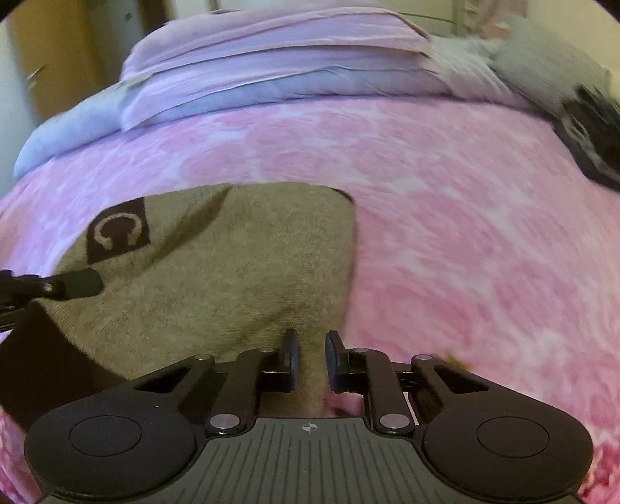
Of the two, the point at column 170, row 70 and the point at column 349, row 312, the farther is the point at column 170, row 70.
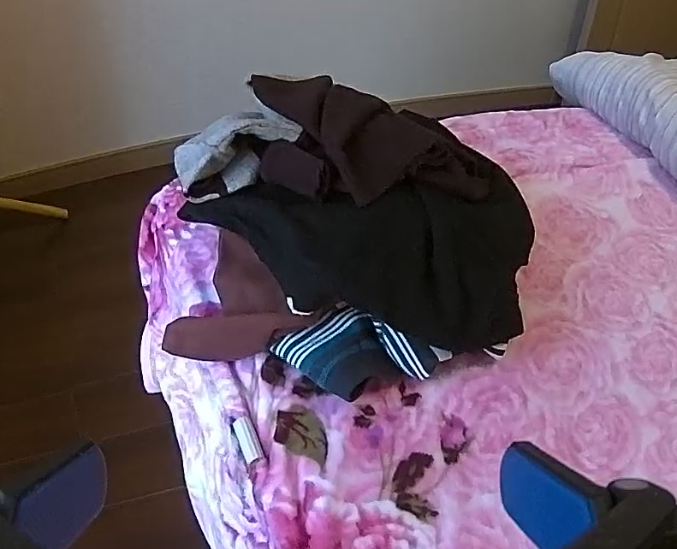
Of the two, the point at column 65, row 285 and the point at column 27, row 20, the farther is the point at column 65, row 285.
